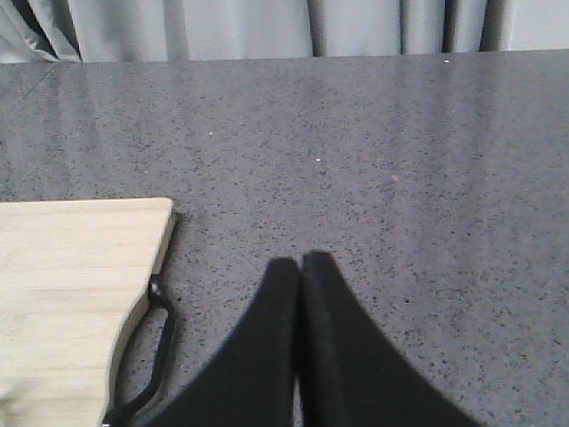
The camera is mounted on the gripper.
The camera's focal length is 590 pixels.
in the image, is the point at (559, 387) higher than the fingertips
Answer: no
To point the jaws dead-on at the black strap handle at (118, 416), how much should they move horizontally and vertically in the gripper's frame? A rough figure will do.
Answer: 0.09 m left, 0.17 m down
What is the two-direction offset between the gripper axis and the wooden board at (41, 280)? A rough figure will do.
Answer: 0.17 m left, 0.15 m down
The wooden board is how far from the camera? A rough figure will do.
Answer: 0.39 m
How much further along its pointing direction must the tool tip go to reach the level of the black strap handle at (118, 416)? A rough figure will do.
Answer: 0.14 m
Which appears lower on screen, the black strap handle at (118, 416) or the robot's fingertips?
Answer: the black strap handle at (118, 416)
